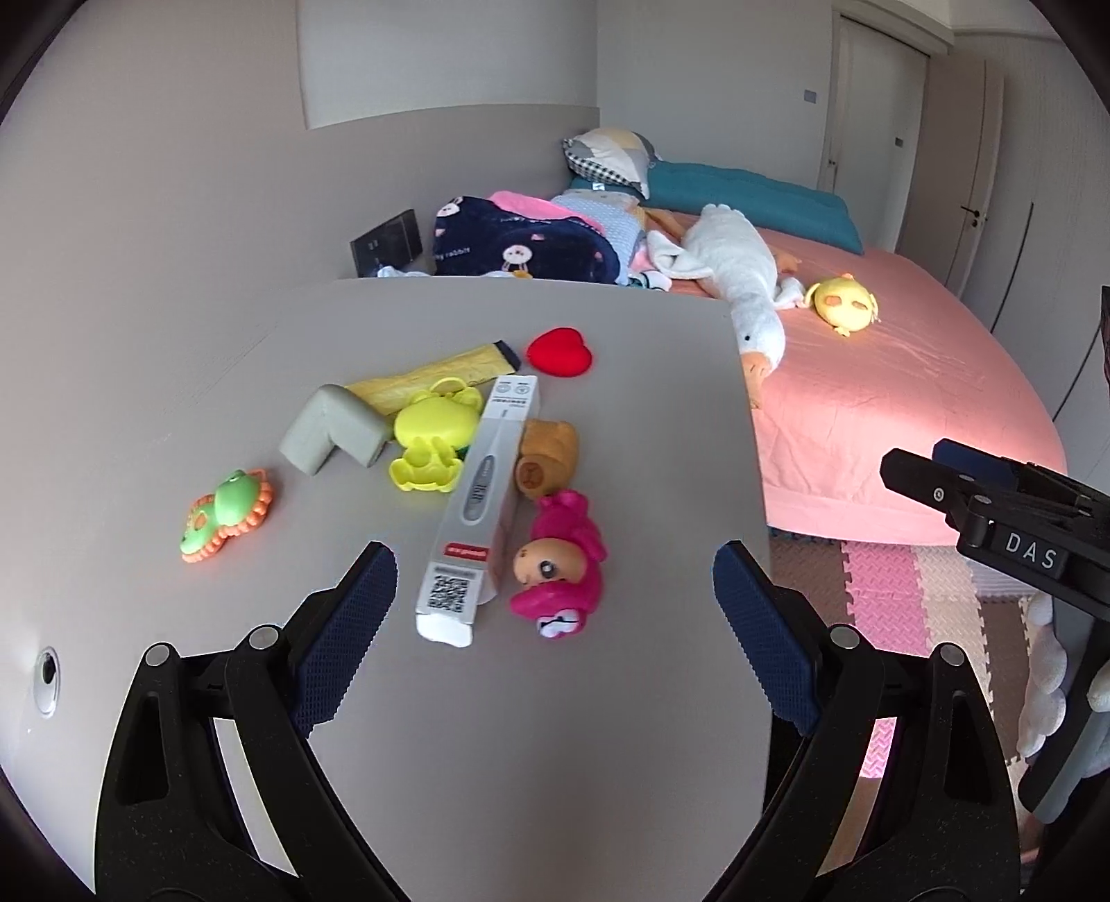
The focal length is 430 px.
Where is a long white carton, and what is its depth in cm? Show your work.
Pixel: (479, 514)
Edge pixels: (450, 499), (509, 517)
Apparent size = sqrt((509 - 450)^2 + (517 - 499)^2) = 62 px
Physical size ≈ 3.0 cm
Depth = focal length * physical size / apparent size = 430 * 3.0 / 62 = 20.8 cm
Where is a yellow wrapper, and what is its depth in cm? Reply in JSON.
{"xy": [431, 375], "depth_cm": 29.7}
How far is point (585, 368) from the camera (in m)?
0.315
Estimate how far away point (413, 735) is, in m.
0.145
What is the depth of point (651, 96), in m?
2.056
